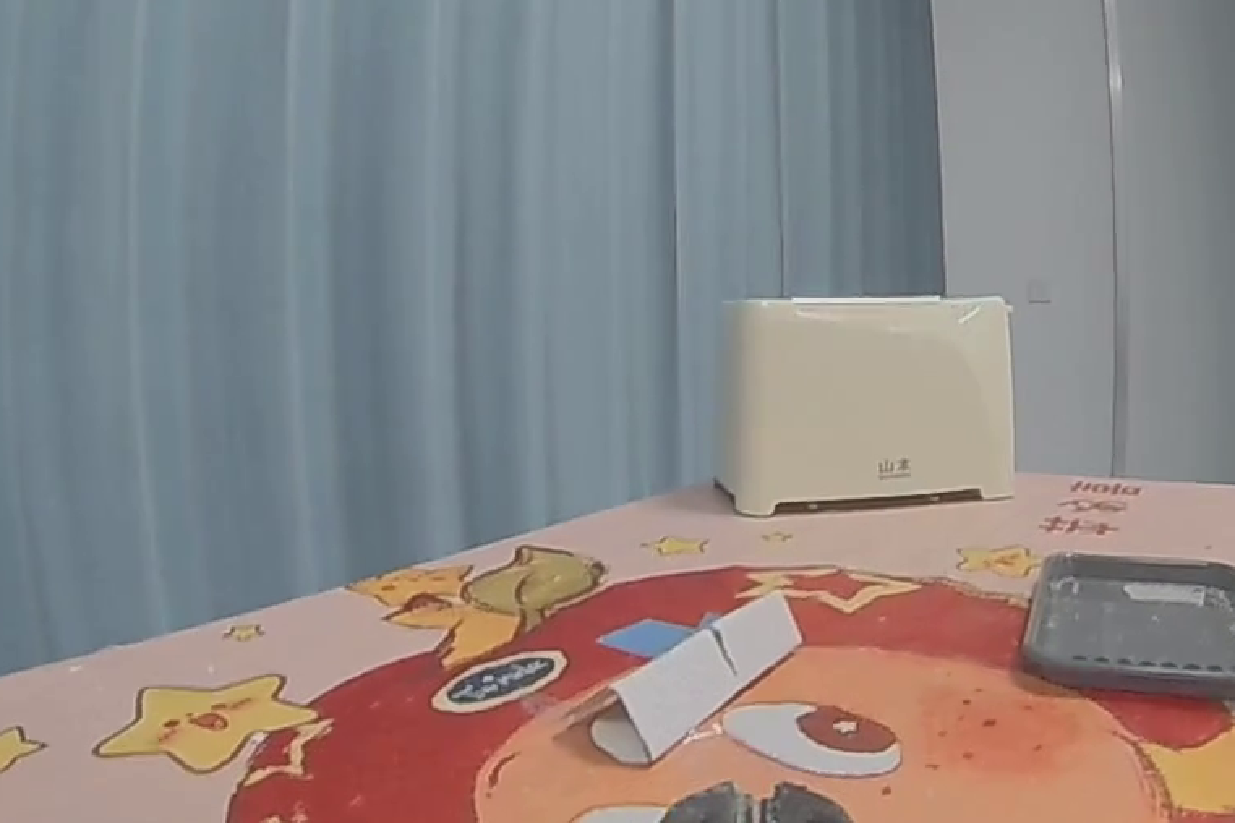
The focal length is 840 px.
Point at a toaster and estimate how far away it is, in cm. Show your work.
Pixel: (864, 399)
Edges: (724, 408), (1014, 405)
Size in pixels = √((1014 − 724)² + (408 − 405)²) = 290 px
Real size ≈ 22.8 cm
Depth = focal length × real size ÷ size in pixels = 840 × 22.8 ÷ 290 = 66.0 cm
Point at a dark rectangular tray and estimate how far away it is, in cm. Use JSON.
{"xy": [1153, 627], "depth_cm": 35.3}
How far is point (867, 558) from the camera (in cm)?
50.2
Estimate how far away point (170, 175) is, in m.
0.775
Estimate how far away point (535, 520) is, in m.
1.259
